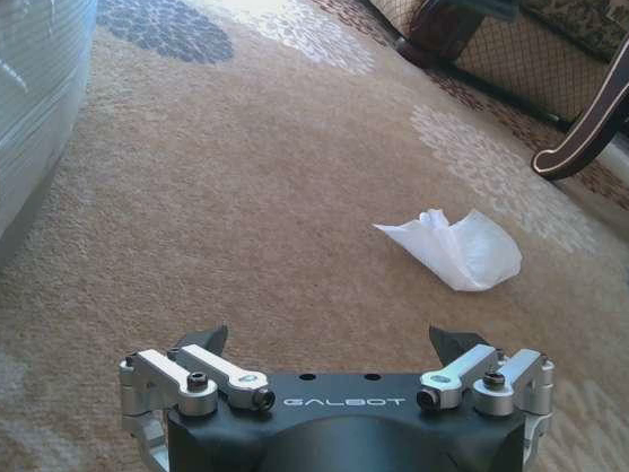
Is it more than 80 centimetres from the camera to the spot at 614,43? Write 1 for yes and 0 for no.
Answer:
1
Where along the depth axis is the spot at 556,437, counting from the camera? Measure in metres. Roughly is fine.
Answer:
Somewhere near 0.39 metres.
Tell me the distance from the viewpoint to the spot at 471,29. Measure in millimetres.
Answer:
About 1256 millimetres.
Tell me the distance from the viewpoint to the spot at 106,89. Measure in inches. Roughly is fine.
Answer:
17 inches.
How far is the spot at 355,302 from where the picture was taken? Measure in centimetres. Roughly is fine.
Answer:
It's 39 centimetres away.
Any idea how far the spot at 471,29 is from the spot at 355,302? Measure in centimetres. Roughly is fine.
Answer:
Roughly 116 centimetres.
